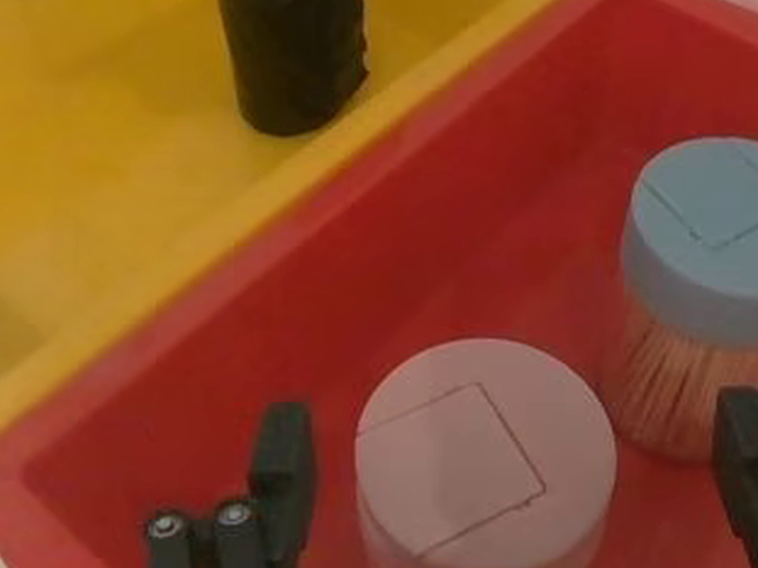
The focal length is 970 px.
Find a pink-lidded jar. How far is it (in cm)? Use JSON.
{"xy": [483, 474], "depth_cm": 17.8}
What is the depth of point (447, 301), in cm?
30.5
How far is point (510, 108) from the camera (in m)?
0.286
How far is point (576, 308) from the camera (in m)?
0.305
